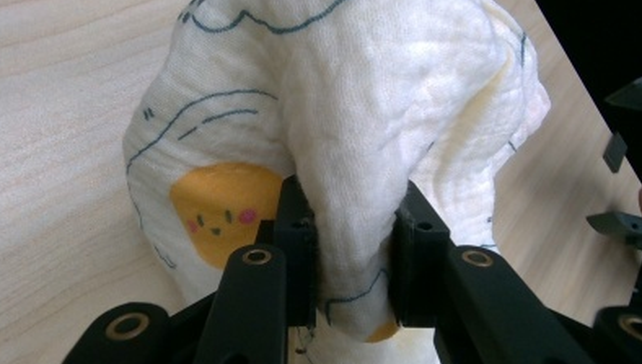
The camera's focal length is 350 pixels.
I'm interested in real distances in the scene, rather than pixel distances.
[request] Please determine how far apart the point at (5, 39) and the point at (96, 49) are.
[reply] 1.1 inches
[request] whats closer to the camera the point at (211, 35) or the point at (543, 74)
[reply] the point at (211, 35)
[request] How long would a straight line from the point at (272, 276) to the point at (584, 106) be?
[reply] 15.8 inches
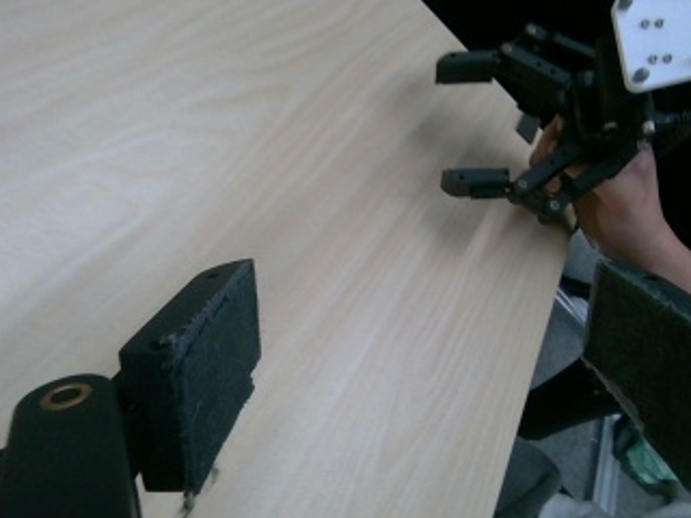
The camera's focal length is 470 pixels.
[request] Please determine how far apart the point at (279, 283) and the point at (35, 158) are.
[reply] 4.5 inches
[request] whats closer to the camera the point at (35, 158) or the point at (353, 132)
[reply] the point at (35, 158)
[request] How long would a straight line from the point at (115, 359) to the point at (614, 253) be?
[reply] 12.8 inches
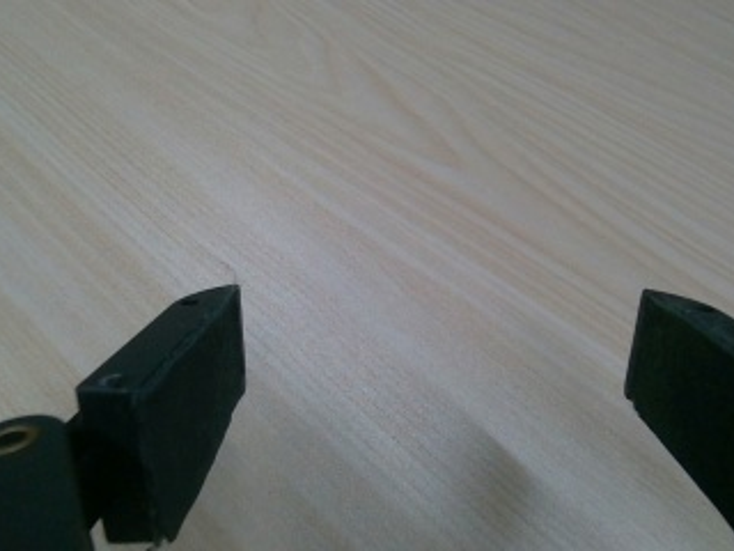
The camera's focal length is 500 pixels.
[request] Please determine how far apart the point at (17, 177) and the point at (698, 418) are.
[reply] 7.0 inches
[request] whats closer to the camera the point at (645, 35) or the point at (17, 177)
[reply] the point at (17, 177)
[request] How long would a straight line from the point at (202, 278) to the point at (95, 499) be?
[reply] 3.1 inches
